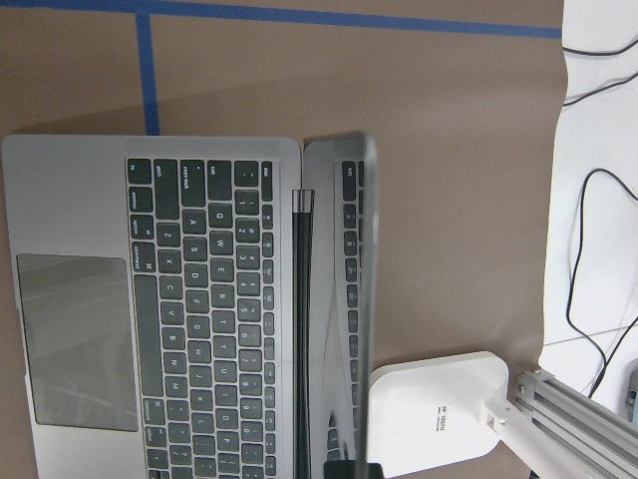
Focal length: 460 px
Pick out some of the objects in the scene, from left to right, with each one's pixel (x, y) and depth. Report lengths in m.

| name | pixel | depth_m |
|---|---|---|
| silver laptop | [188, 307] | 0.351 |
| white lamp base | [424, 414] | 0.468 |

